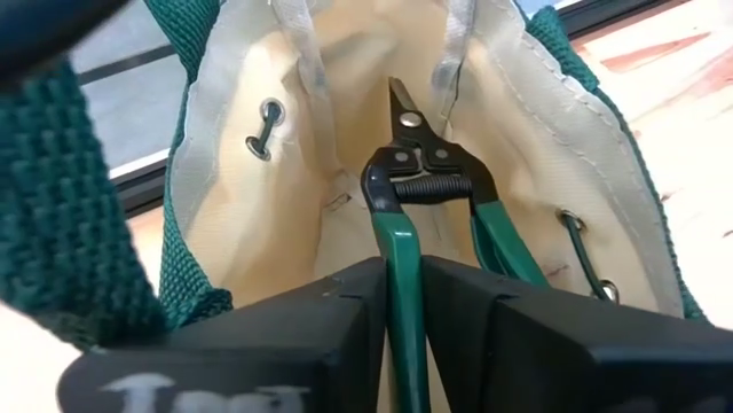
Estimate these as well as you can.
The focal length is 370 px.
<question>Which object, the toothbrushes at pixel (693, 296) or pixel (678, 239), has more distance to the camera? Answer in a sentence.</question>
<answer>I can't tell, because I don't see any toothbrushes.</answer>
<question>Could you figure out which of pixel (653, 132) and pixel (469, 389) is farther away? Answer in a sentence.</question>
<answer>Comparing pixel (469, 389) and pixel (653, 132), the more distant object is pixel (653, 132).</answer>
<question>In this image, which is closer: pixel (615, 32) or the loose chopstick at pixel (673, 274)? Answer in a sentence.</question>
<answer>I'd need a view that shows the loose chopstick, and this one doesn't.</answer>
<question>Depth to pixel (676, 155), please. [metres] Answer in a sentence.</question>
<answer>Measured from the camera, pixel (676, 155) is 0.26 meters away.</answer>
